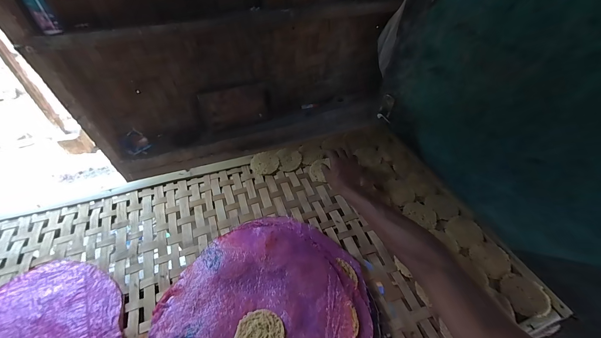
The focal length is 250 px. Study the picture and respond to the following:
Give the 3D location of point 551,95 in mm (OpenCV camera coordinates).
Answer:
(493, -143, 495)

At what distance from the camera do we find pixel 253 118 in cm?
100.7

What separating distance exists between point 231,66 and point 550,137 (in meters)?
0.873

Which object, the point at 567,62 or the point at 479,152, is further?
the point at 479,152

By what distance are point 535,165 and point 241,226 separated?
2.170ft

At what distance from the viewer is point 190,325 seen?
0.429m

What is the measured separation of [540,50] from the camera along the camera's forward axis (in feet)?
1.561

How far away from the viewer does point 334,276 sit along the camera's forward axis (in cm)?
48.8

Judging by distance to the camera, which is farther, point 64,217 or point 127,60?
point 127,60

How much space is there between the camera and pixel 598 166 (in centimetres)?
49.3

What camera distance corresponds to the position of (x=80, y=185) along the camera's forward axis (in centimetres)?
172.7

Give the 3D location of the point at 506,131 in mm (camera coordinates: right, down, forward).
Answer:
(471, -86, 577)

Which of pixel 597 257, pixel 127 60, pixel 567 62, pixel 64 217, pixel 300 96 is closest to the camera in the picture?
pixel 567 62

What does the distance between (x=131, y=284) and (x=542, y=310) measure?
79.4 cm

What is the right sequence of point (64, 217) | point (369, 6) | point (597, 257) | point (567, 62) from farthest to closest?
point (369, 6)
point (64, 217)
point (597, 257)
point (567, 62)

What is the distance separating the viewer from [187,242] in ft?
1.890

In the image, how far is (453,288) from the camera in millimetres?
333

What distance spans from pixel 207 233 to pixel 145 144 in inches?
20.39

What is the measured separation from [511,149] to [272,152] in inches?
23.32

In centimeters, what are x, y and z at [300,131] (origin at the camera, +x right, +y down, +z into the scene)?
(-0.1, -15.3, 104.4)

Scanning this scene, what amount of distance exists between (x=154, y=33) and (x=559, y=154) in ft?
3.246

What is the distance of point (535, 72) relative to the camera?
0.496 metres

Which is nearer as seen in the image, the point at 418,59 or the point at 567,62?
the point at 567,62
